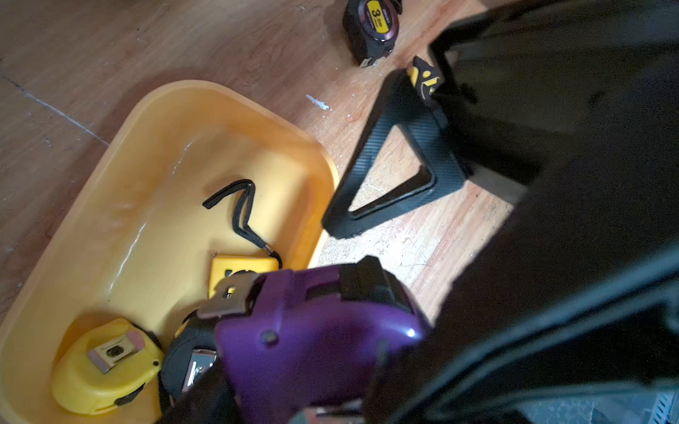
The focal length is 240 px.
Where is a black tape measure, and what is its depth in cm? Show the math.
Pixel: (371, 16)
Edges: (347, 33), (398, 33)
Apparent size = 398 - 347 = 51 px
True size ≈ 5.7 cm
Depth = focal length * true size / apparent size = 240 * 5.7 / 51 = 26.8 cm
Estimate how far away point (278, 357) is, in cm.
6.1
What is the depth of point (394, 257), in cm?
29.7
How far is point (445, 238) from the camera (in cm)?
32.1
